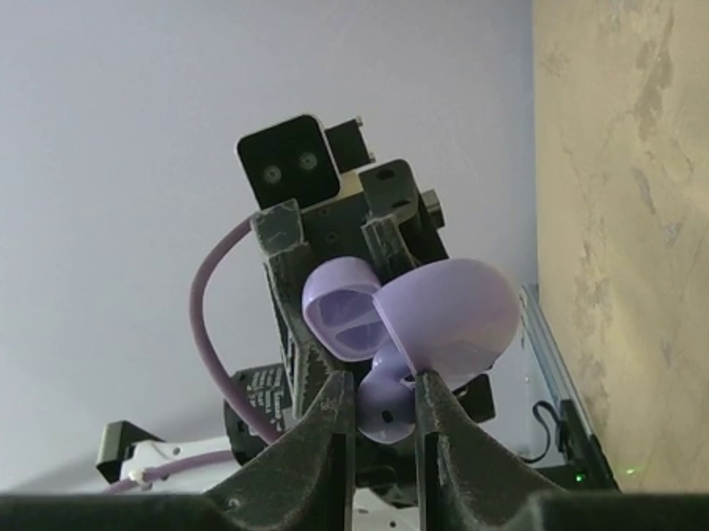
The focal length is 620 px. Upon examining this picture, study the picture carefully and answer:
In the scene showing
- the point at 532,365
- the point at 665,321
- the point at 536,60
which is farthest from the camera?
the point at 532,365

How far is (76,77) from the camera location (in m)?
0.66

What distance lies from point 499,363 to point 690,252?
54.7 cm

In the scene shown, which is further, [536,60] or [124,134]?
[124,134]

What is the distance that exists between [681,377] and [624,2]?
215 millimetres

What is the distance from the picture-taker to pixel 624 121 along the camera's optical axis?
374mm

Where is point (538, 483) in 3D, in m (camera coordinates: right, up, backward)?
(0.024, -0.029, -0.079)

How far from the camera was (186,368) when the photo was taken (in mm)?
827

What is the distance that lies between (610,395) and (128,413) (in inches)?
25.88

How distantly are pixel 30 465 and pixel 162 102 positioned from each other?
0.61 metres

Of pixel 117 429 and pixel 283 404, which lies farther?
pixel 117 429

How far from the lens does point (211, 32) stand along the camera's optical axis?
2.084ft

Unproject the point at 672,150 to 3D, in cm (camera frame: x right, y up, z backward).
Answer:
(16.3, 5.9, -31.0)

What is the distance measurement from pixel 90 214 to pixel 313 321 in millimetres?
646

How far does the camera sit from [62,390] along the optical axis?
855mm

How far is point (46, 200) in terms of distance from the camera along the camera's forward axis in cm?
72.3

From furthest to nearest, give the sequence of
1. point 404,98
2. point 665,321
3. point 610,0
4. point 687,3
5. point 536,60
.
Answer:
point 404,98, point 536,60, point 610,0, point 665,321, point 687,3

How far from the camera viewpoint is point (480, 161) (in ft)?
2.24

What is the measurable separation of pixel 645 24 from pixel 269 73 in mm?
409

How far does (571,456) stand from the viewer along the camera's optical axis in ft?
1.85

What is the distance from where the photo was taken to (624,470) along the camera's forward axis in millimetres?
456

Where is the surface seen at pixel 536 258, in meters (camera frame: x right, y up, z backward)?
(0.220, 0.008, -0.737)
